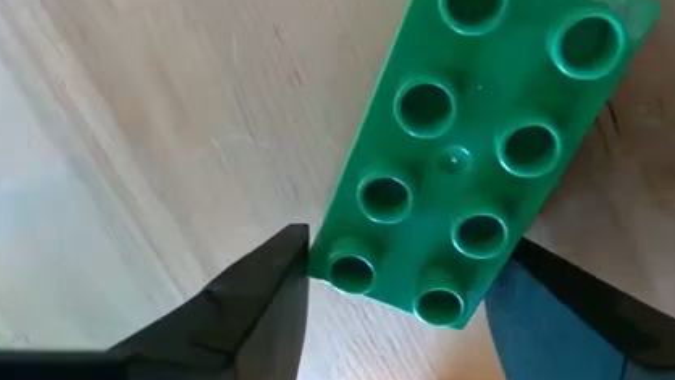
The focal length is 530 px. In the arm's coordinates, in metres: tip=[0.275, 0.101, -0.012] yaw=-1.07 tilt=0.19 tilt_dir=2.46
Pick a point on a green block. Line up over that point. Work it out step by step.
Green block: at (480, 139)
Going straight down, the gripper lands at: (402, 251)
Offset right in the picture: about 0.012 m
Offset up in the picture: about 0.034 m
Picture right, in the arm's axes = (cos(yaw), sin(yaw)) = (cos(-1.07), sin(-1.07)) = (0.480, -0.877)
Picture up, in the arm's axes = (-sin(yaw), cos(yaw)) = (0.877, 0.480)
Move = offset right * picture right + offset up * picture up = 0.012 * (0.480, -0.877) + 0.034 * (0.877, 0.480) = (0.036, 0.006) m
Goal = tip + move = (0.275, 0.101) + (0.036, 0.006) = (0.311, 0.107) m
Distance to move = sqrt(0.036^2 + 0.006^2) = 0.036 m
Lined up before moving (within 0.02 m)? 0.036 >= 0.02, so no
